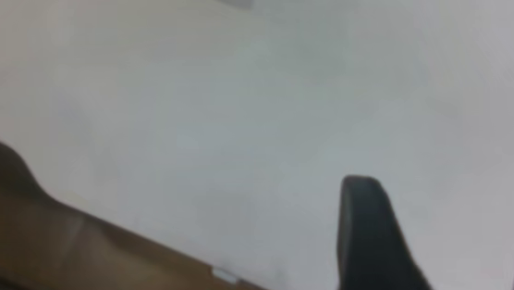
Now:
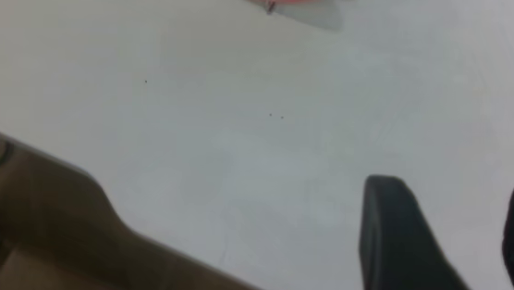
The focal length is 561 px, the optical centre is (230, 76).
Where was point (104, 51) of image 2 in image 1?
[18, 26]
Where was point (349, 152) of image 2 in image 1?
[252, 128]
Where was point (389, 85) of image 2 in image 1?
[291, 65]
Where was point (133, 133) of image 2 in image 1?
[50, 111]
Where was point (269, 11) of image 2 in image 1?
out of view
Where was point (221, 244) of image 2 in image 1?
[133, 213]
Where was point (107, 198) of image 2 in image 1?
[26, 174]
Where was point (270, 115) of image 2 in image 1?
[181, 93]
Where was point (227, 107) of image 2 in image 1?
[142, 86]
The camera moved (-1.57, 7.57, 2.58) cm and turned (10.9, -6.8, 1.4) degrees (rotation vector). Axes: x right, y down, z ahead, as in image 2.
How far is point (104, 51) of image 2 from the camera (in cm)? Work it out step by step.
Match in image 1: (18, 26)
Lens distortion: small
Without the rotation = (18, 26) rotated by (-10.9, 6.8, -1.4) degrees = (91, 137)
Parallax in y = 137 - 51 = 86 px
Pixels from centre = 137 - 76 = 61 px
Depth = (focal length * move down - pixels from centre * move ahead) / parallax = (561 * 7.57 - 61 * 2.58) / 86 = (4246.77 - 157.38) / 86 = 4089.39 / 86 = 47.6 cm
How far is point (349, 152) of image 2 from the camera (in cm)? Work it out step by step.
Match in image 1: (252, 128)
Lens distortion: small
Without the rotation = (252, 128) rotated by (-10.9, 6.8, -1.4) degrees = (324, 239)
Parallax in y = 239 - 152 = 87 px
Pixels from centre = 239 - 76 = 163 px
Depth = (focal length * move down - pixels from centre * move ahead) / parallax = (561 * 7.57 - 163 * 2.58) / 87 = (4246.77 - 420.54) / 87 = 3826.23 / 87 = 44.0 cm
